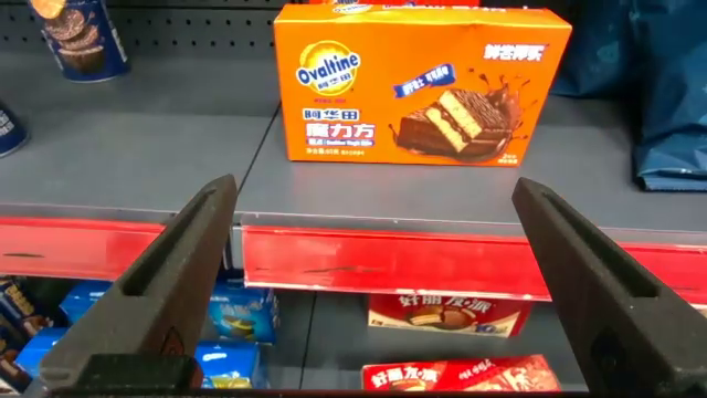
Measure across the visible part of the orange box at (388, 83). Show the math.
Physical span ≈ 18.4 cm
Endpoints: (280, 80), (548, 88)
Span in pixels = √((548 − 280)² + (88 − 80)²) = 268 px
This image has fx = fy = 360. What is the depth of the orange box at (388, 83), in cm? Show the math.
Depth = focal length × physical span / span in pixels = 360 × 18.4 / 268 = 24.7 cm
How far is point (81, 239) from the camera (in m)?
0.235
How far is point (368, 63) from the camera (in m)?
0.240
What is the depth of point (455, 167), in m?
0.278
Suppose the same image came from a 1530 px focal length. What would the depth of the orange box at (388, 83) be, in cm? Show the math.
Depth = focal length × physical span / span in pixels = 1530 × 18.4 / 268 = 105.0 cm
